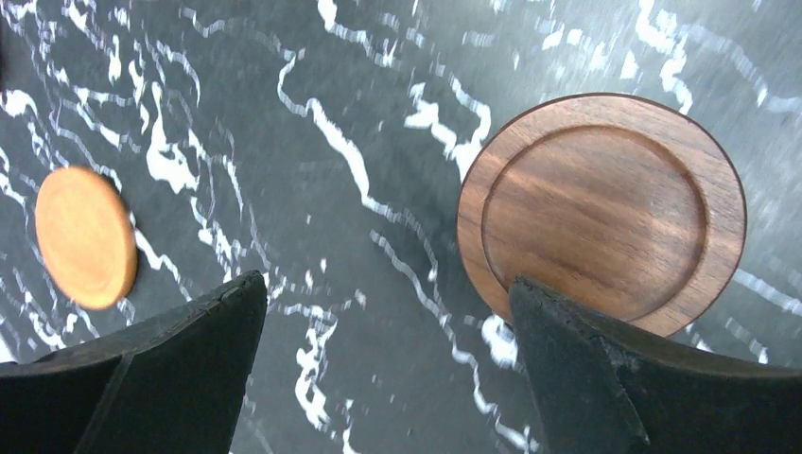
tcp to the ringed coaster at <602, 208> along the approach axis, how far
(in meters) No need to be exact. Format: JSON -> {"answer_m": 0.01}
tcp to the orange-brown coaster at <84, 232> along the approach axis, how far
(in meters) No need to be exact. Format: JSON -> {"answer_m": 0.08}
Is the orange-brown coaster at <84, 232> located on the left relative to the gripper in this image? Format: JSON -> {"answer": true}
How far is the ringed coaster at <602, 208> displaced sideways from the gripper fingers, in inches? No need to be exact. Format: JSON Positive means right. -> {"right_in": 3}
